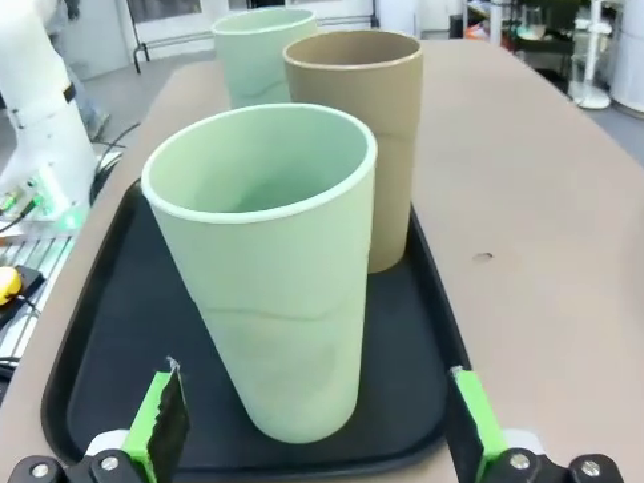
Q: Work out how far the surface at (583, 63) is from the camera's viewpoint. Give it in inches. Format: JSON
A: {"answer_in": 102.8}
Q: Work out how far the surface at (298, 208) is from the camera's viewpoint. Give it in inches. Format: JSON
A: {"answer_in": 5.6}
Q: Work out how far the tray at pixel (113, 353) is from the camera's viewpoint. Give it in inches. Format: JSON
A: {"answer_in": 11.9}
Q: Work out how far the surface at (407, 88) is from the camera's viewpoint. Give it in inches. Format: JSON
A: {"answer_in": 10.2}
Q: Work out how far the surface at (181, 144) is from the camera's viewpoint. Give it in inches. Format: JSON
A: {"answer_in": 7.6}
